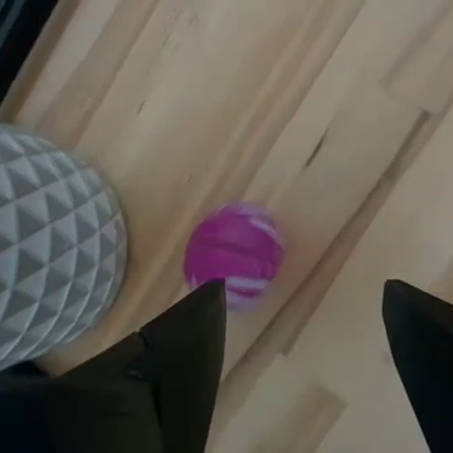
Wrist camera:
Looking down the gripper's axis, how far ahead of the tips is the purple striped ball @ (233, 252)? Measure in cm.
8.2 cm

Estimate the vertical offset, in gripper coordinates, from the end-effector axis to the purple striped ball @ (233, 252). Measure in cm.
down 2.1 cm

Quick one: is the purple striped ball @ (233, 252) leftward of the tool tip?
yes

